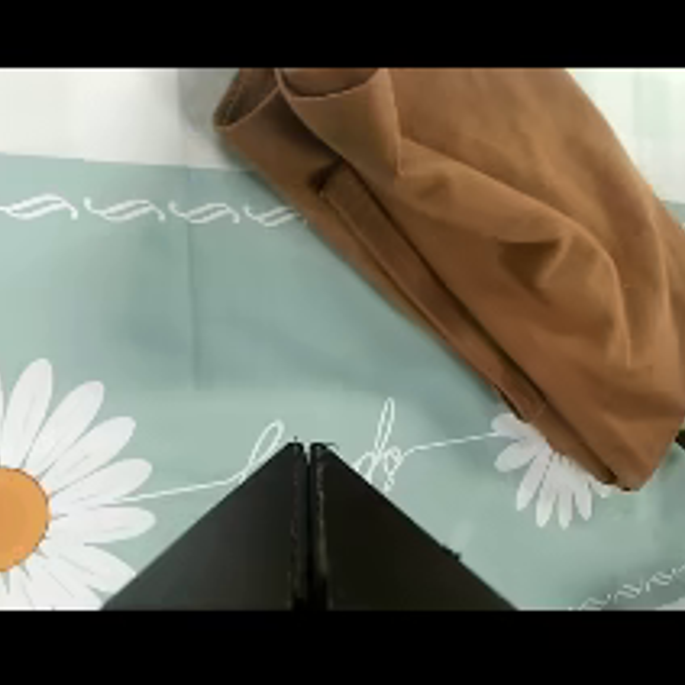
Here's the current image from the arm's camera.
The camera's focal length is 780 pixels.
How much depth separates the spot at pixel (21, 408) from the spot at pixel (308, 208), in millimeters?
Approximately 71 millimetres
which is nearer, the spot at pixel (250, 269) or the spot at pixel (408, 344)
The spot at pixel (250, 269)
How far does the camera sit from the spot at pixel (508, 134), in millimeters?
Approximately 385 millimetres
Estimate how far from the lens the spot at pixel (592, 163) is. [millimeters]
Approximately 411 millimetres
From where this photo was taken, how far away is the spot at pixel (331, 101), in millimeters?
Approximately 304 millimetres
What's the length of the vector from the spot at pixel (21, 408) to the spot at pixel (308, 208), in millimeters?
Approximately 150 millimetres
What distance separates the spot at pixel (250, 269) from the spot at pixel (592, 163), in millimeters?
Approximately 197 millimetres
What is the distance between the spot at pixel (508, 134) and the spot at pixel (331, 101), measured point to point, in millimeters?
Approximately 118 millimetres
